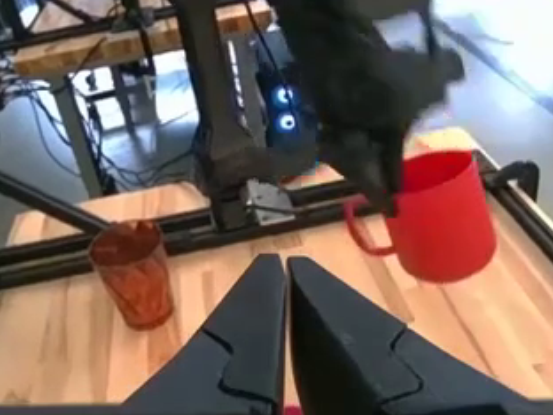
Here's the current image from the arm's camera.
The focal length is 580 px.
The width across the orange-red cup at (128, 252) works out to 2.9 inches.
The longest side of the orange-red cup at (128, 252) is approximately 5.1 inches.
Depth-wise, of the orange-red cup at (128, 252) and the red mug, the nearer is the red mug.
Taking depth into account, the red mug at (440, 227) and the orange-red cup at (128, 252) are 15.5 inches apart.
